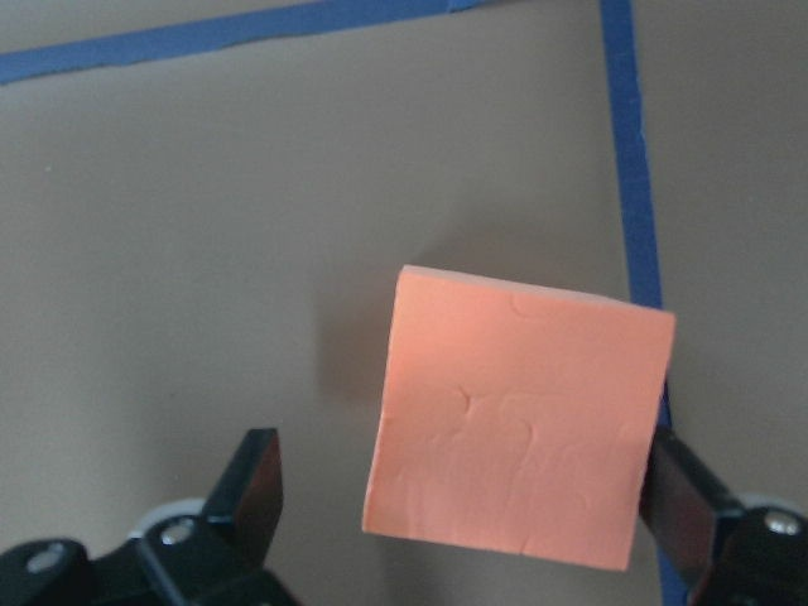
[request] Let me know whether the block exceeds 3.3 in in width.
1. No 2. Yes
[reply] 1.
